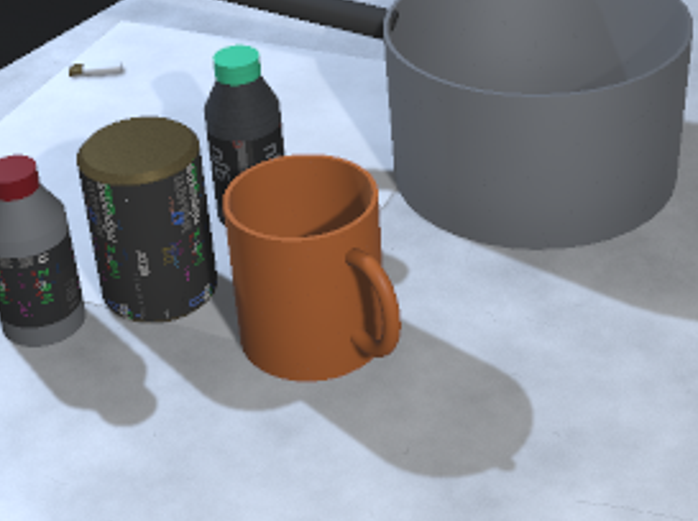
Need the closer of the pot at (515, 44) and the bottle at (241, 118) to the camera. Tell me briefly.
It looks like the bottle is nearer.

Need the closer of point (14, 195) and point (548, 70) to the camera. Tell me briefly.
It looks like point (14, 195) is nearer.

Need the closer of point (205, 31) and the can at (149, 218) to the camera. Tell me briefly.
It looks like the can at (149, 218) is nearer.

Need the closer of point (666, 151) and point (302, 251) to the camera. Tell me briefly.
It looks like point (302, 251) is nearer.

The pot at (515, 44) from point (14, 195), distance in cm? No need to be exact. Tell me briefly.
Approximately 41 cm.

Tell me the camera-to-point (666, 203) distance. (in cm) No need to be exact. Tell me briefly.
93 cm.

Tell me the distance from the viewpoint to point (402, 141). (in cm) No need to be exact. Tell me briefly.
The camera is 92 cm from point (402, 141).

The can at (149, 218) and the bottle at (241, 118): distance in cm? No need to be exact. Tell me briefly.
Straight line: 11 cm.

